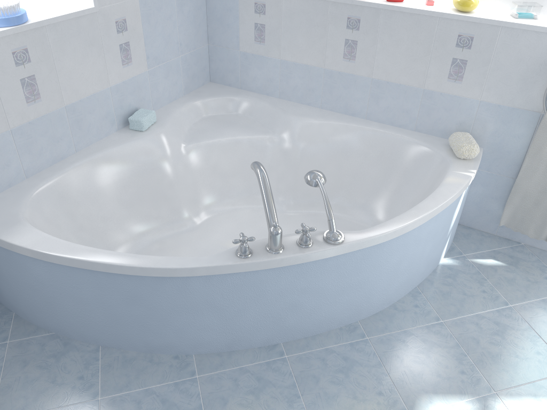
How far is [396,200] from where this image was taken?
233 cm

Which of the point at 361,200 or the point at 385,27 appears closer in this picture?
the point at 385,27

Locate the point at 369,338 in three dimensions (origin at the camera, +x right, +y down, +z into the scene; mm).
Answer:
(376, 522, 1846)

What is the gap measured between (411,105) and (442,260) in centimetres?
75

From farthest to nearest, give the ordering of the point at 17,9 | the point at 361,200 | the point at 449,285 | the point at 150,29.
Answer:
the point at 361,200 → the point at 150,29 → the point at 449,285 → the point at 17,9

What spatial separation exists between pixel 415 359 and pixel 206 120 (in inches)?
62.4

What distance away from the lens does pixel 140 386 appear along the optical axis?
1.65 metres

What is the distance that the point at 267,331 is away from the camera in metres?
1.76

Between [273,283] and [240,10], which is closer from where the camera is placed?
[273,283]

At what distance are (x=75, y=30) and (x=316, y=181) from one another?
44.7 inches

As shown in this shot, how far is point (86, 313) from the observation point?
1688 millimetres

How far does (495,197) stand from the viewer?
2.30m

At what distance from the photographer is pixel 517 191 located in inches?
85.3

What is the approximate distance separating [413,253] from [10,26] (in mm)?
1708

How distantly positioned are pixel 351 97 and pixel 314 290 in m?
1.14

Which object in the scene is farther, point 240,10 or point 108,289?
point 240,10

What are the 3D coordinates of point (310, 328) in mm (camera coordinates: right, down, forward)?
(140, 473, 1818)

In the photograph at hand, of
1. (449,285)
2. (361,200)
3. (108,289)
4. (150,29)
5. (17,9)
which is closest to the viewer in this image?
(108,289)

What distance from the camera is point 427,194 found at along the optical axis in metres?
2.17

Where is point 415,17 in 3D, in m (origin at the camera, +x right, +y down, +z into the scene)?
(0.62, -0.82, 2.07)

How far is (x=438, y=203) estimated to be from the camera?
1.83 metres

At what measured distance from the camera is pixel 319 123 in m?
2.42

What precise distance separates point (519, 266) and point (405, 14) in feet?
4.17
